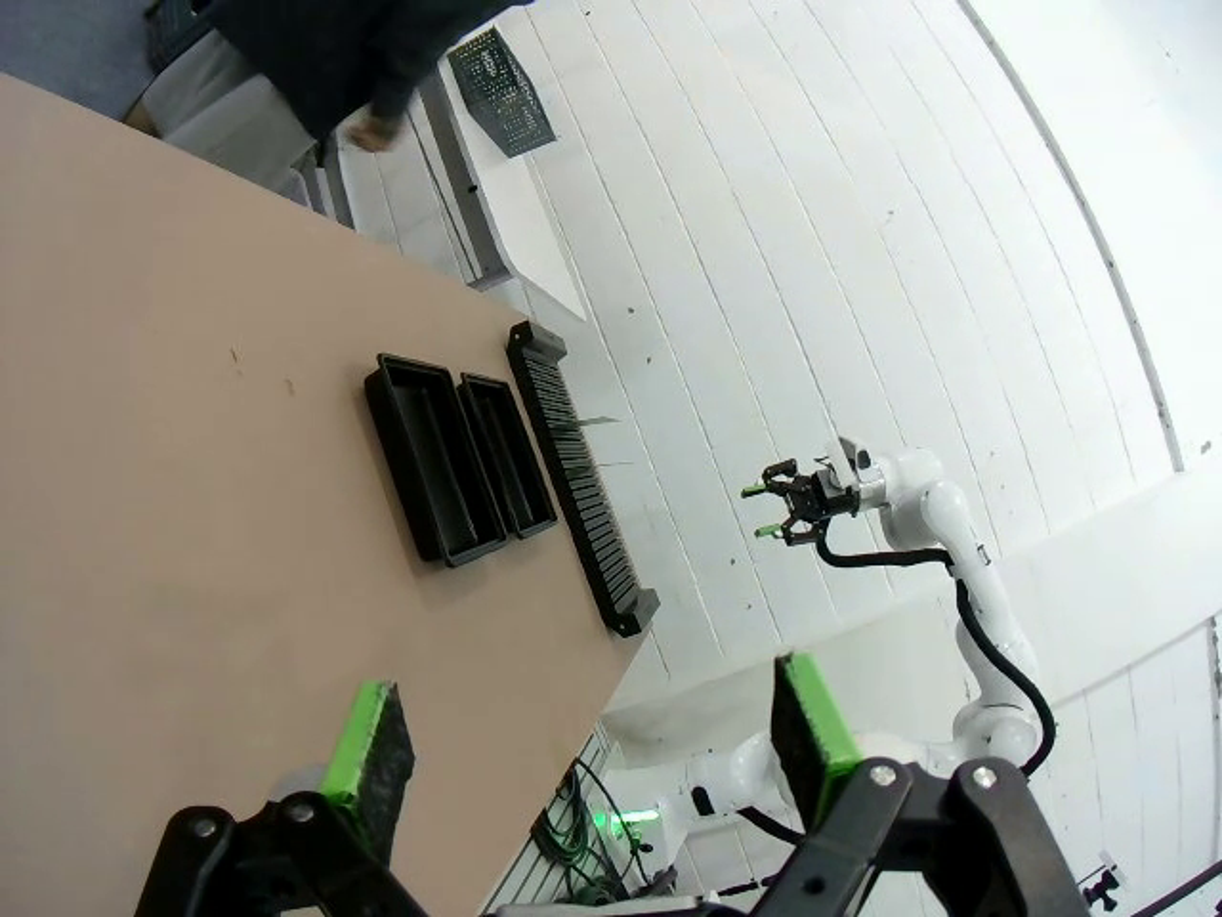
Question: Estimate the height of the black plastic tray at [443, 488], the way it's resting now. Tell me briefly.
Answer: Its top is 1.1 inches up.

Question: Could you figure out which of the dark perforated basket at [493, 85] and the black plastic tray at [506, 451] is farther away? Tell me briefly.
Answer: It's the dark perforated basket.

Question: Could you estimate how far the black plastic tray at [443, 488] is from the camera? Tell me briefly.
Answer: Depth: 25.2 inches.

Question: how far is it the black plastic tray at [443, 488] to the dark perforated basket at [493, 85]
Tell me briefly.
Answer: Around 44.7 inches, point to point.

